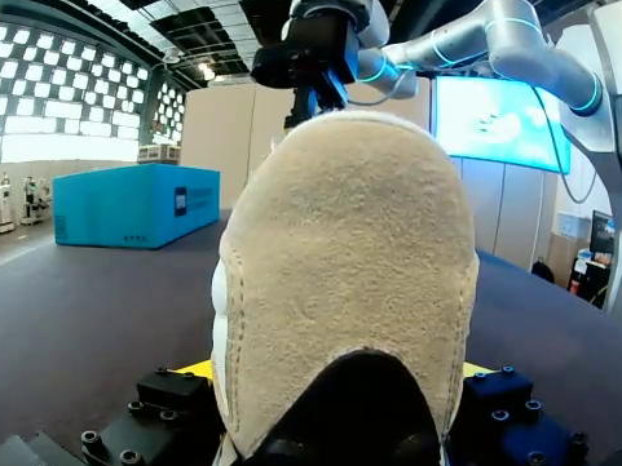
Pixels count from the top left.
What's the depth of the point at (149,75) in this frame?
About 475.6cm.
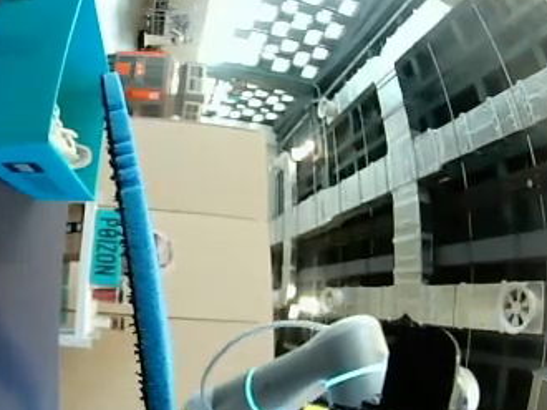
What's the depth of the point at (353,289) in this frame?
About 609.9cm.
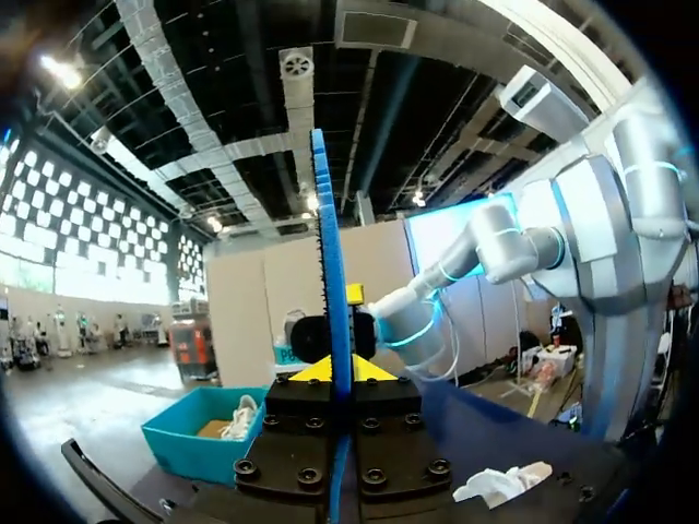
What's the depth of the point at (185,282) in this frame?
About 633.6cm.
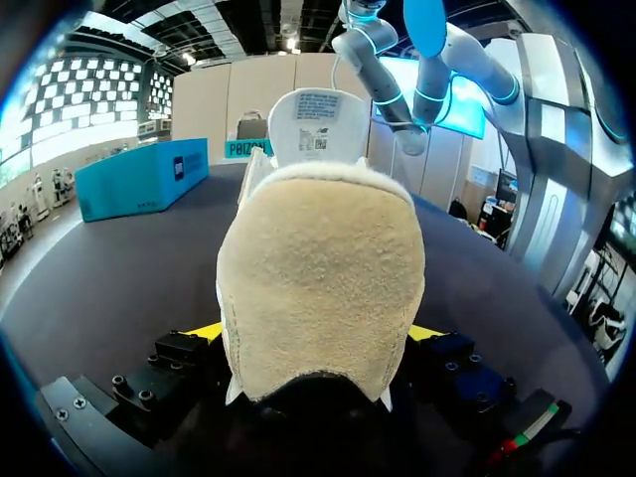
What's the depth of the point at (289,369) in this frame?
About 5.3cm.
